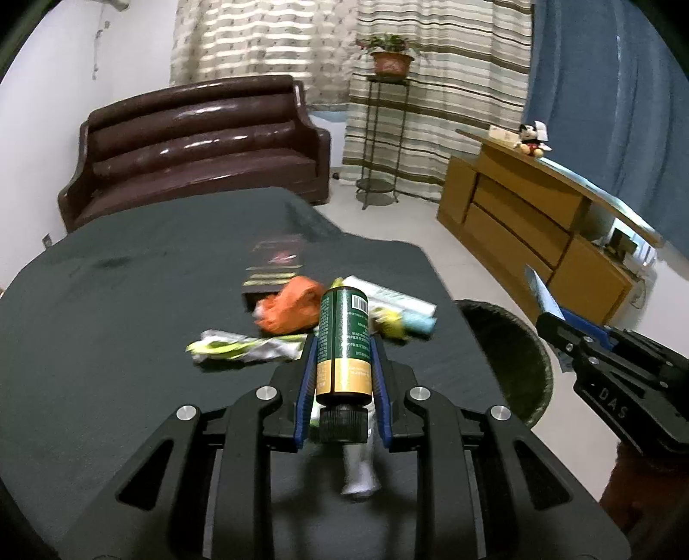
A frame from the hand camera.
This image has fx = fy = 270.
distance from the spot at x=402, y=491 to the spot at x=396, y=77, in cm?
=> Roughly 186.1 cm
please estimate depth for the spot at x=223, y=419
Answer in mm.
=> Roughly 67 mm
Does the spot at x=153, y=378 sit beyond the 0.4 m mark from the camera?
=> No
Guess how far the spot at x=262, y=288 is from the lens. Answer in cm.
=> Roughly 22.5 cm
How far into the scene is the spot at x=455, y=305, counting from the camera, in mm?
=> Roughly 255 mm
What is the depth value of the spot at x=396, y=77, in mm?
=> Roughly 1306 mm
